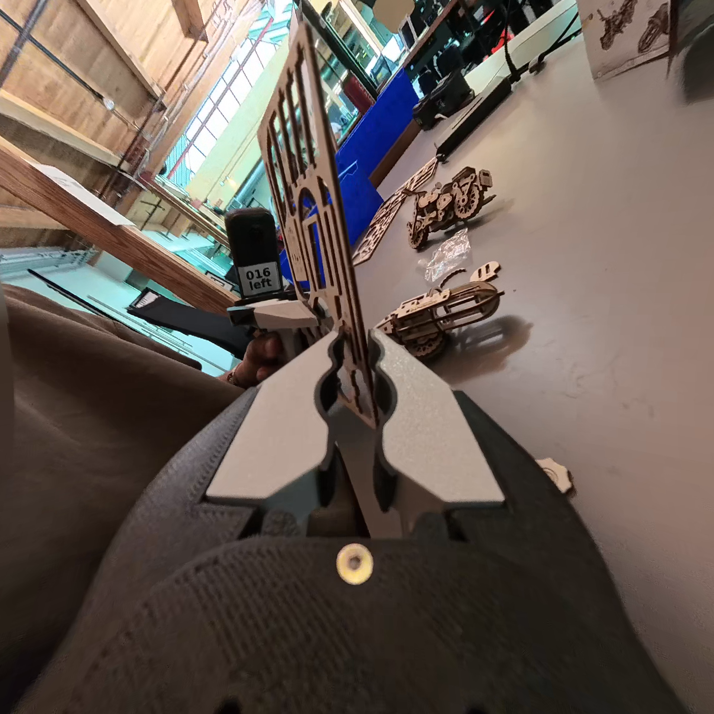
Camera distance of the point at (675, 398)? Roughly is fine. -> 13 cm
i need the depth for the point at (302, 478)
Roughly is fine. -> 7 cm
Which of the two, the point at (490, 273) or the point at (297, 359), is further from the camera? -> The point at (490, 273)
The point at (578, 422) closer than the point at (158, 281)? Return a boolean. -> True
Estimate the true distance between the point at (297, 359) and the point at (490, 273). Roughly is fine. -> 22 cm
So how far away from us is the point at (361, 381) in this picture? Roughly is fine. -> 16 cm
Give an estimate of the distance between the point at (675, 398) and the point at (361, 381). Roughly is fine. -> 14 cm
